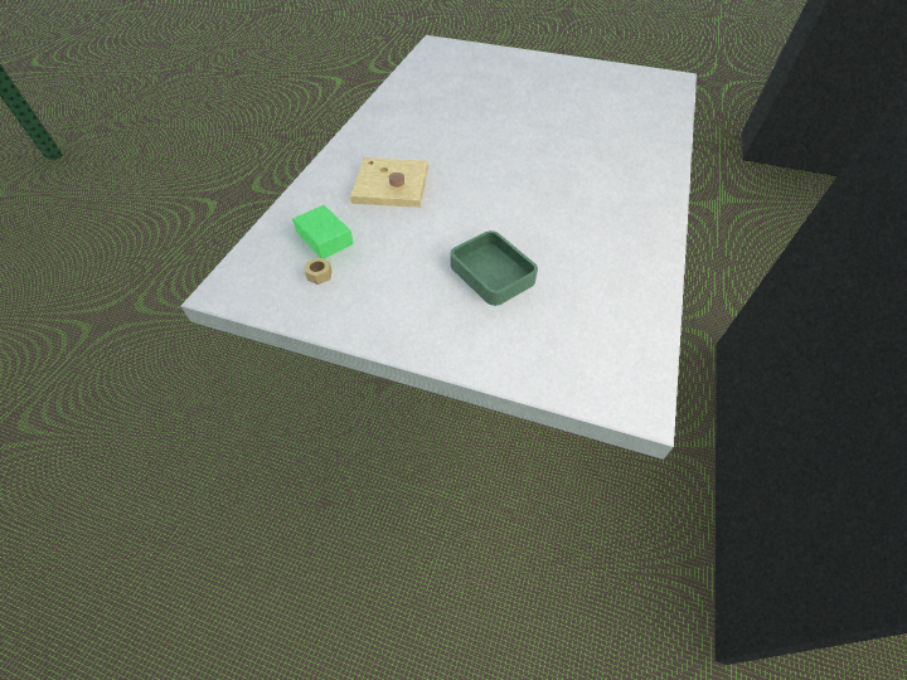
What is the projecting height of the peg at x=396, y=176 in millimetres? about 9 millimetres
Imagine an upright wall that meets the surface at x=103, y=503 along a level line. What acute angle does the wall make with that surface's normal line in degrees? about 0°
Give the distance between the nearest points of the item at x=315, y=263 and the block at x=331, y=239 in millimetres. about 9 millimetres
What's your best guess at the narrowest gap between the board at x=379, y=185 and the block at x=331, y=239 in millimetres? about 40 millimetres
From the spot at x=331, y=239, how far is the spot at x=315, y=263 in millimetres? about 34 millimetres
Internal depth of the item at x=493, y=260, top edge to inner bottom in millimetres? about 16 millimetres
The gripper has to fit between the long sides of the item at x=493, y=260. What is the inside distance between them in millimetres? about 59 millimetres
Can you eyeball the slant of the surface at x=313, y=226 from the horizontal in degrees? about 1°
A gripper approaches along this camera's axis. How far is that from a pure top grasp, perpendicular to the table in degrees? about 38°
